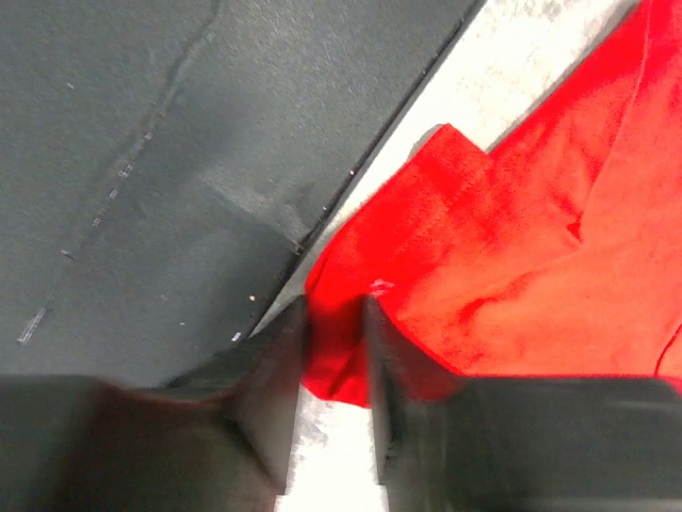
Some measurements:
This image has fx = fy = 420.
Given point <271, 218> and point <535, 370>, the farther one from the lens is point <535, 370>.
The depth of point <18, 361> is 147 mm.
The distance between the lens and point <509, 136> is 151 mm.
